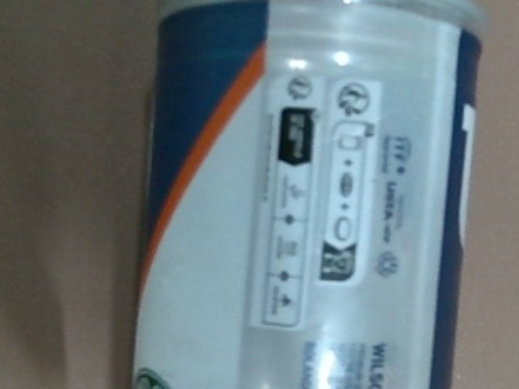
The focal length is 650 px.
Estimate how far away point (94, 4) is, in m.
0.183
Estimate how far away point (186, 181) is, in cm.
12.5
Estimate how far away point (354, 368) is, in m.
0.122
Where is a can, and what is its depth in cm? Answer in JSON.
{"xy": [304, 319], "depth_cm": 12.0}
